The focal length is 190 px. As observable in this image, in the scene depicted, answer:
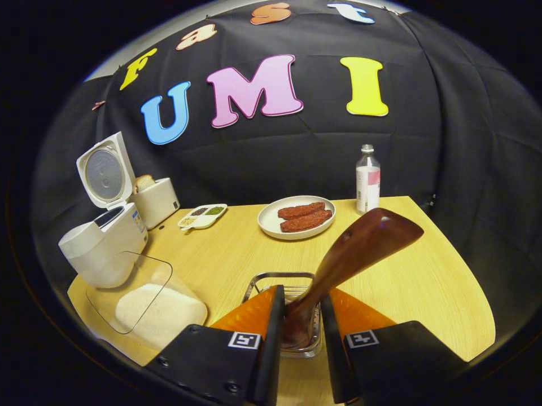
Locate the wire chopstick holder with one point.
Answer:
(283, 282)

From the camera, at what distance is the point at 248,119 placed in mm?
597

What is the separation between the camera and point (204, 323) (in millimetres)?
207

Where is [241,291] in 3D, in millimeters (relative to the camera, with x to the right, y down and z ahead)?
(-55, 168, 269)

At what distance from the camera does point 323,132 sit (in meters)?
0.561

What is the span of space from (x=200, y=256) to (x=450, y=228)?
0.882 m

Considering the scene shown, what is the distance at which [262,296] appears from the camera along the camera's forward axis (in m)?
0.121

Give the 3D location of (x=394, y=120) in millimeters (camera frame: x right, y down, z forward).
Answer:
(424, -345, 472)

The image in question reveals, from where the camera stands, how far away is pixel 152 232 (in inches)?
22.95

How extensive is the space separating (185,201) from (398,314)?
0.919 m

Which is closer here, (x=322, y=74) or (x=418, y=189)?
(x=322, y=74)

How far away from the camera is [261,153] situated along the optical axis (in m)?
0.647

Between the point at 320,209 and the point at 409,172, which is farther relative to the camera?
the point at 409,172

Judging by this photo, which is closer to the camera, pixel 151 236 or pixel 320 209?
pixel 320 209

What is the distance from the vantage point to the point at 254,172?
68.7 cm

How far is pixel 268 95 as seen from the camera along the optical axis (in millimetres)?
539

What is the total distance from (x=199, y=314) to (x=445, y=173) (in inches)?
35.31

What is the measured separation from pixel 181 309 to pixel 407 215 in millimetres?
508

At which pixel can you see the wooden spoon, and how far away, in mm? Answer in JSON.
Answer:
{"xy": [356, 251], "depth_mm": 77}
